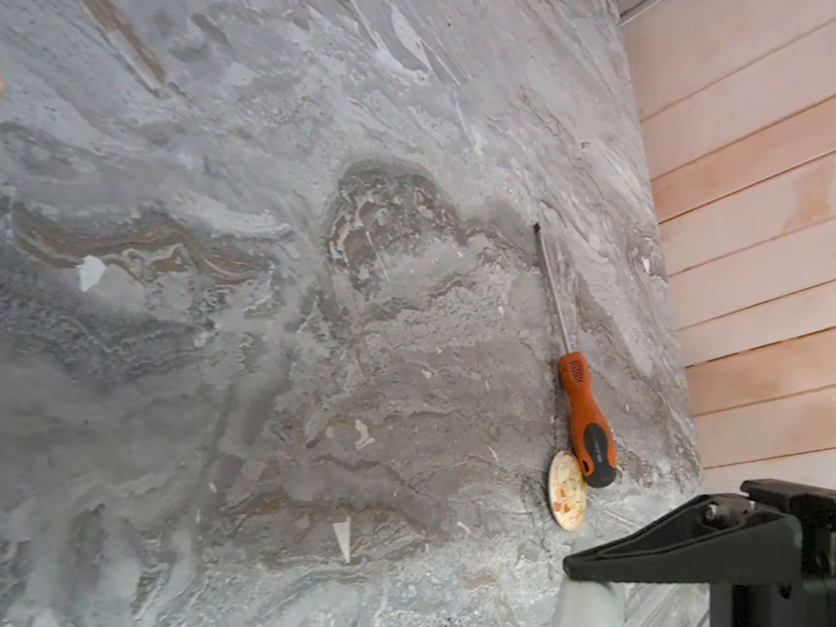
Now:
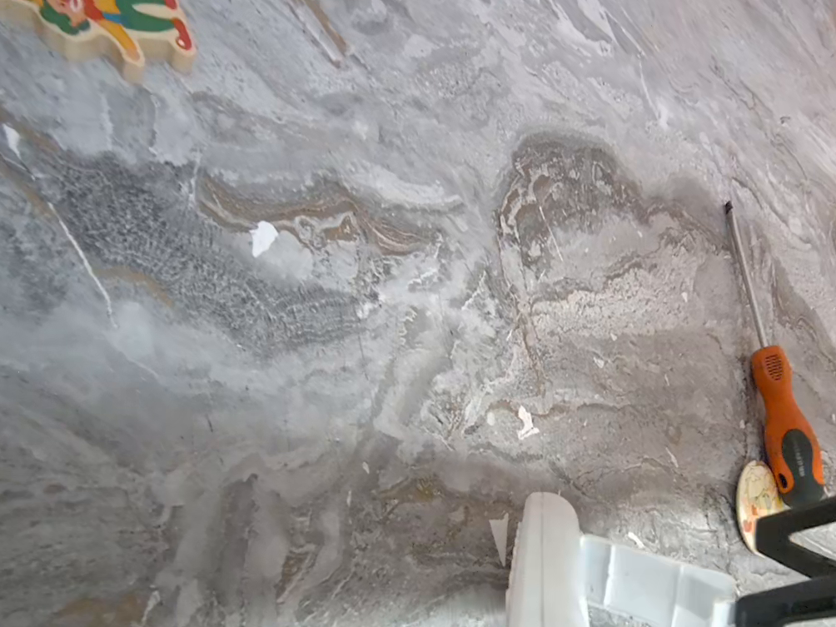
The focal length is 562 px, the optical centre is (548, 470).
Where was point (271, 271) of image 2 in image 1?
[102, 305]
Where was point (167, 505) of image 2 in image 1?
[13, 541]
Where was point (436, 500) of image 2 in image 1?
[282, 511]
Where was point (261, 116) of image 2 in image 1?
[78, 148]
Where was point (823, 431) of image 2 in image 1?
[618, 421]
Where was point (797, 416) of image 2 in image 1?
[595, 412]
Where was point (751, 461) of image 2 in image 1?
[560, 451]
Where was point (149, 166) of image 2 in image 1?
out of view
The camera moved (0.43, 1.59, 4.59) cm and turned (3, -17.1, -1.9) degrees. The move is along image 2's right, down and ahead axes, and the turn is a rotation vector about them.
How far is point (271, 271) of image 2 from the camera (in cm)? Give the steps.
Match in image 1: (102, 305)
Lens distortion: small, but non-square pixels can throw off triangulation
Estimated depth ≈ 18.8 cm
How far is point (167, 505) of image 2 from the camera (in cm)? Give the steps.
Match in image 1: (13, 541)
Lens distortion: small
Without the rotation = (13, 541) rotated by (-3, 17.1, 1.9) degrees = (264, 543)
Shift in x = 264 − 167 = 97 px
Pixels from centre = 264 − 548 = -284 px
Depth = (focal length × move right − pixels from centre × move ahead) / shift = (562 × 0.43 − (-284) × 4.59) / 97 = (241.66 − (-1303.56)) / 97 = 1545.22 / 97 = 15.9 cm
